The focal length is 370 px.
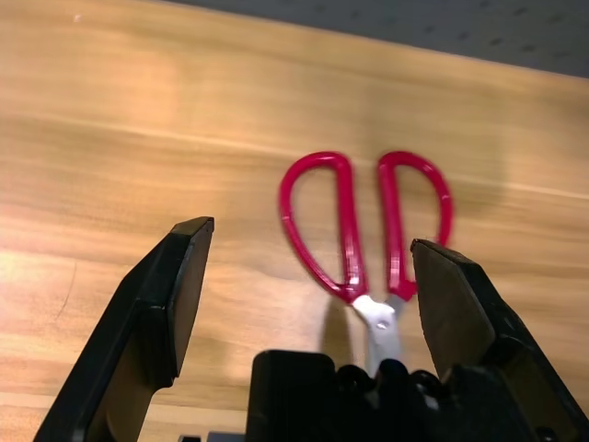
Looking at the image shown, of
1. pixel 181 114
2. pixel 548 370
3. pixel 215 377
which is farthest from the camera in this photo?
pixel 181 114

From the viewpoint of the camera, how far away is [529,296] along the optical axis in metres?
0.188

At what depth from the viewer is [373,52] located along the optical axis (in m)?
0.240

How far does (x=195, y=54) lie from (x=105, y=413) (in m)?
0.226

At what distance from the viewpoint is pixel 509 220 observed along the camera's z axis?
0.663 ft

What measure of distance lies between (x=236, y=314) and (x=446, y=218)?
12.4cm

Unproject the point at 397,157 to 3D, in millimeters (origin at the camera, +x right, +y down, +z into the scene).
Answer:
(59, -39, 206)

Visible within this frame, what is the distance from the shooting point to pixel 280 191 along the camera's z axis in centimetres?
19.8

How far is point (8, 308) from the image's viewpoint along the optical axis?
174mm

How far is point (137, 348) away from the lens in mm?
75

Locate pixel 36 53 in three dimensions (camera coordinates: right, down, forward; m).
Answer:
(-0.164, -0.110, 0.230)

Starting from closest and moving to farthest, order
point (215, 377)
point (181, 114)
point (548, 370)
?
point (548, 370) → point (215, 377) → point (181, 114)

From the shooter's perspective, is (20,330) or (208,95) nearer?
(20,330)

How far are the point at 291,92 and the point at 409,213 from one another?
104 mm

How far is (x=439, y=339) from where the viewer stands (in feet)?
0.327

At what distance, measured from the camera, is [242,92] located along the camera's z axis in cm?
22.5

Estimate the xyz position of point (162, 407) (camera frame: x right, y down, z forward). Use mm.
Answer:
(-59, 82, 162)

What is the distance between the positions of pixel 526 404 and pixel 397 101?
19.5 cm

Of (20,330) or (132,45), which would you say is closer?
(20,330)

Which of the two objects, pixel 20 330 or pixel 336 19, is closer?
pixel 20 330

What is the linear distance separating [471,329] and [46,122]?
242mm

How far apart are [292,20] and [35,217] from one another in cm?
19.5

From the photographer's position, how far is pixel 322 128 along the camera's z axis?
0.218 m
